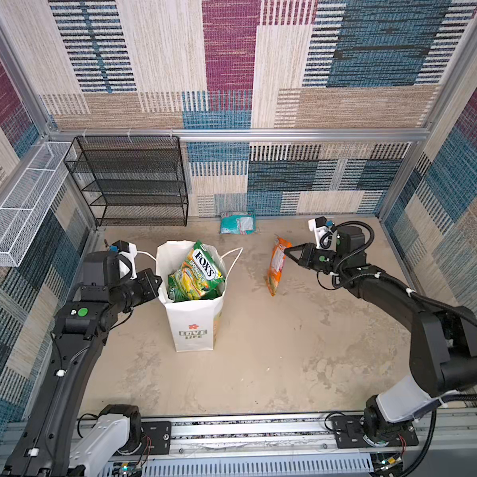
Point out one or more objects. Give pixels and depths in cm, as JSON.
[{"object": "teal tissue pack", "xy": [229, 223], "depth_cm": 118.7}, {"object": "black wire shelf rack", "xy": [125, 180], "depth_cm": 112.5}]
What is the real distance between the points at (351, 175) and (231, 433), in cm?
95.9
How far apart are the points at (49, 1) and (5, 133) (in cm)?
33.2
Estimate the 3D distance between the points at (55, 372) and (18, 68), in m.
0.806
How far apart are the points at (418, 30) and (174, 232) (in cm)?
95.8
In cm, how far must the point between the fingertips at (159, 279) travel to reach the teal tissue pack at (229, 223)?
50.2
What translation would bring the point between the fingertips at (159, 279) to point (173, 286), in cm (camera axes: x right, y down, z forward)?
1.3, 3.2, 11.3
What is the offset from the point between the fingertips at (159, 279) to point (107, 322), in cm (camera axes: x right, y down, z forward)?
-3.4, 4.7, -24.3
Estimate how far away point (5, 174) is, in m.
0.784
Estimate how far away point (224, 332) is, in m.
0.935
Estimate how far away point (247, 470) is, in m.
0.707
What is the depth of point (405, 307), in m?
0.542
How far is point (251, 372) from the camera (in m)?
0.853
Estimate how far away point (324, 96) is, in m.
0.911
